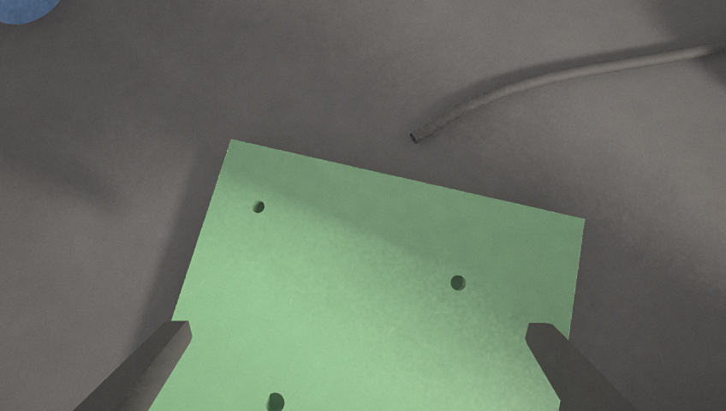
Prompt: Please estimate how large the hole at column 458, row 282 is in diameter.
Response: Roughly 0.6 cm.

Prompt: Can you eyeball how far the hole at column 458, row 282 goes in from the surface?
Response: Roughly 0.5 cm.

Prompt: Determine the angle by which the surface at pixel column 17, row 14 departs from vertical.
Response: Roughly 0 degrees.

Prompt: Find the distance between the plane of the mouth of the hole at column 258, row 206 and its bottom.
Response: Roughly 0.6 cm.

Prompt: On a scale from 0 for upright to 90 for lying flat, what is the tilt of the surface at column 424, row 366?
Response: Roughly 90 degrees.

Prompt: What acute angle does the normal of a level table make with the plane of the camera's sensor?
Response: Roughly 80 degrees.

